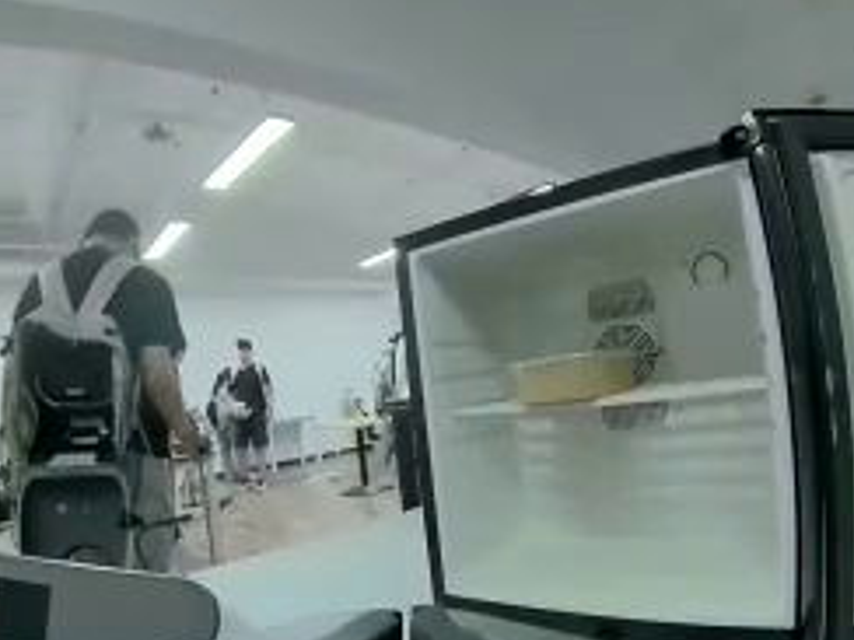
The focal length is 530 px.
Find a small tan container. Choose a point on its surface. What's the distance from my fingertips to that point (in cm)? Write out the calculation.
Where the fingertips would meet: at (377, 593), depth ≈ 10.7 cm
Small tan container: at (579, 375), depth ≈ 53.9 cm
Forward = object depth - fingertip depth = 53.9 - 10.7 = 43.2 cm
Right of the fingertips ≈ 18.4 cm
Down from the fingertips ≈ -2.1 cm
Distance = √(forward² + right² + down²) = √(43.2² + 18.4² + (-2.1)²) = 47.0 cm
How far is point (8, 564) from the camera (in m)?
0.110
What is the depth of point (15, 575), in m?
0.110
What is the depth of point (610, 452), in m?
0.689
